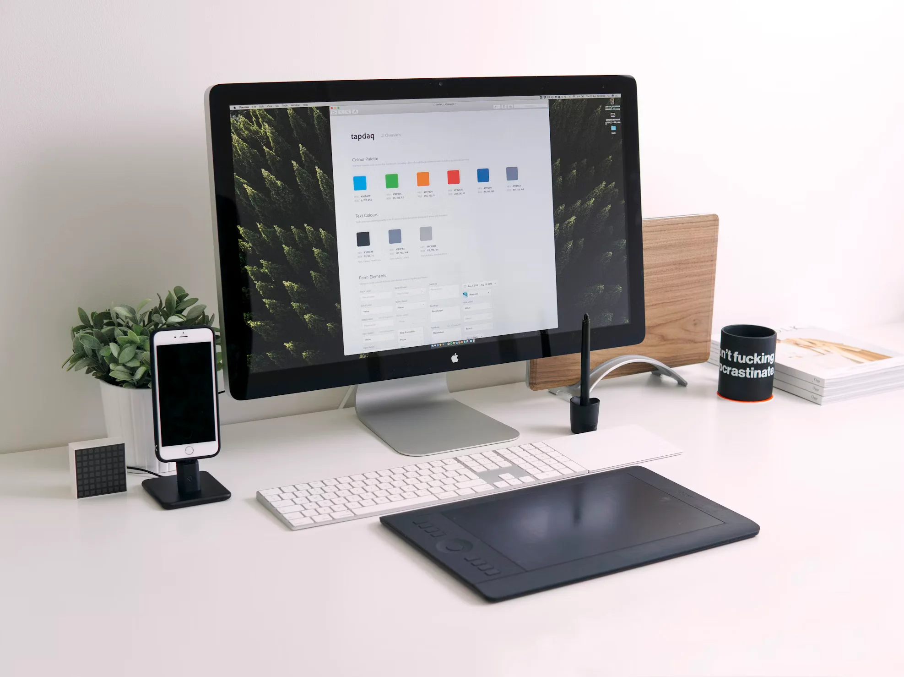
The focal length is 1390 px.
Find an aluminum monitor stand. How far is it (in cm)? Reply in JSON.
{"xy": [425, 417], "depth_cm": 183.2}
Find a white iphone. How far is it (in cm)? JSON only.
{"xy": [184, 394], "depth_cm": 157.1}
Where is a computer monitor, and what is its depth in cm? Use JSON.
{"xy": [420, 235], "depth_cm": 172.9}
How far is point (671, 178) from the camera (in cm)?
214.7
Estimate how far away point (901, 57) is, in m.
2.315
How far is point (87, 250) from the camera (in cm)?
174.3
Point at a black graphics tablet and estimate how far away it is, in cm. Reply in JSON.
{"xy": [567, 530], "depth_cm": 149.1}
